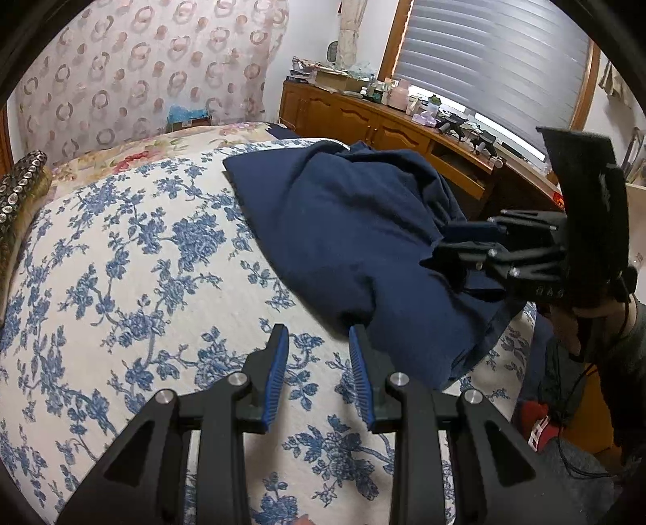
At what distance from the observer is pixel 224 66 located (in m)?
1.369

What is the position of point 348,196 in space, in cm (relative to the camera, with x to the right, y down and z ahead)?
(2.7, -7.3, 24.4)

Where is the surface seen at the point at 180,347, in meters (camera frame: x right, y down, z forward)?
(-0.089, 0.050, 0.133)

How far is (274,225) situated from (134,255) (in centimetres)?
13.1

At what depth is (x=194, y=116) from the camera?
145.0cm

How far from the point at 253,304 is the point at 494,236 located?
0.206 meters

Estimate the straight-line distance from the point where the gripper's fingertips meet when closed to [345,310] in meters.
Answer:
0.034

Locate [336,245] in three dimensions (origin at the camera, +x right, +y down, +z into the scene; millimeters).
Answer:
(13, -18, 199)

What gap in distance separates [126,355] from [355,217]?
0.733ft

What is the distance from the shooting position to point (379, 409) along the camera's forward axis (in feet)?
0.221

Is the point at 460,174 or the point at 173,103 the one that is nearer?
the point at 460,174

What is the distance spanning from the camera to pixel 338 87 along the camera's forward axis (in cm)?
142.9

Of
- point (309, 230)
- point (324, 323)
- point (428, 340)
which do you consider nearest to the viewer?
point (428, 340)

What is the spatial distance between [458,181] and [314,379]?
128.0 cm

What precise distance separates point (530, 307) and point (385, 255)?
0.736 feet

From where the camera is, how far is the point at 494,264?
13.8cm

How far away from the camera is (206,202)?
234mm

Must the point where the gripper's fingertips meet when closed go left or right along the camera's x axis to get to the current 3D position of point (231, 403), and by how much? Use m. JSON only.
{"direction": "left", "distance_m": 0.027}

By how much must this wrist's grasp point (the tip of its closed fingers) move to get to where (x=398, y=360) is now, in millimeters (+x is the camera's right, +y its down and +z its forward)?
(48, 22, 11)

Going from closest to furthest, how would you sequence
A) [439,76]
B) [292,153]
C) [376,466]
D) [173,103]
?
[376,466], [292,153], [439,76], [173,103]

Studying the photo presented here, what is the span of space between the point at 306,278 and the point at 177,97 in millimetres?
2088

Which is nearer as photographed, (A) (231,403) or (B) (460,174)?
(A) (231,403)

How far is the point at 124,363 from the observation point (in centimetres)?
11.1

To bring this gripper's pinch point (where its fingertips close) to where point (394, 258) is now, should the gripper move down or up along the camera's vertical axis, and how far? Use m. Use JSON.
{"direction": "up", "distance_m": 0.043}

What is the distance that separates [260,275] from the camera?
186 millimetres

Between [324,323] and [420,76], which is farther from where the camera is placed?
[420,76]

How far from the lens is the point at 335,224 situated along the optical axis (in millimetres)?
219
